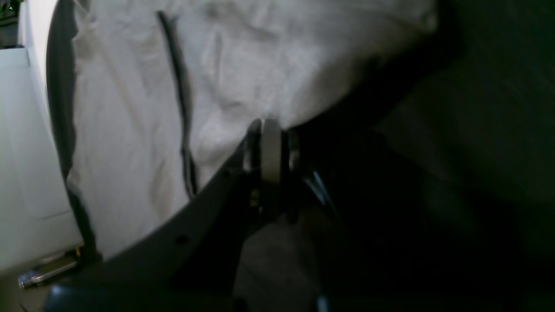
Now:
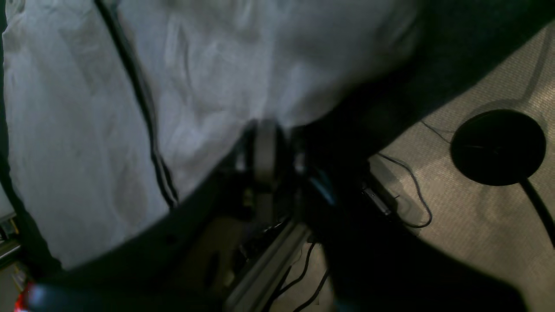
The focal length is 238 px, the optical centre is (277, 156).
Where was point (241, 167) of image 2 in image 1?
on the gripper
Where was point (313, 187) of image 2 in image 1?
on the gripper
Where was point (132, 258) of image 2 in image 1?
on the gripper
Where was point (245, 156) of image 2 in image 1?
on the gripper
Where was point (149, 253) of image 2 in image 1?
on the gripper
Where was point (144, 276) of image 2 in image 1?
on the gripper
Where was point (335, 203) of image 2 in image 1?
on the gripper
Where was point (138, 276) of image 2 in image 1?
on the gripper
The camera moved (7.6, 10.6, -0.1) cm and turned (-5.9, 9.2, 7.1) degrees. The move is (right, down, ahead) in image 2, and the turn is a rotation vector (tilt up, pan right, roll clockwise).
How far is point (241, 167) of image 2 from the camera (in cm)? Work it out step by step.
Match in image 1: it moves with the camera, so can't triangulate
Depth by eye ~ 8.5 cm
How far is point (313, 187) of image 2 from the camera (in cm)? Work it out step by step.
Match in image 1: it moves with the camera, so can't triangulate
Depth by eye ~ 7.9 cm
